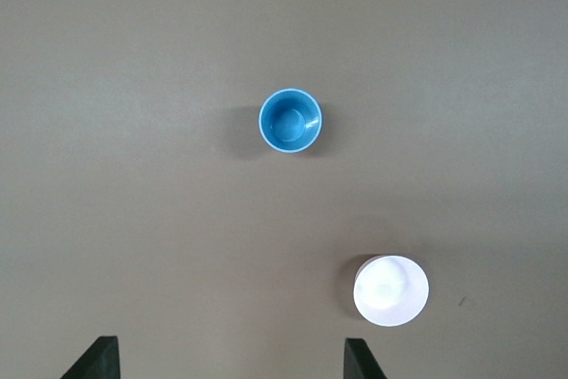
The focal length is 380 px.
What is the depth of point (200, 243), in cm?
64.6
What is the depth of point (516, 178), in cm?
60.9
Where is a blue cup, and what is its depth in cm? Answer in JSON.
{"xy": [290, 115], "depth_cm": 59.0}
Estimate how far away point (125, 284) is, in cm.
66.4
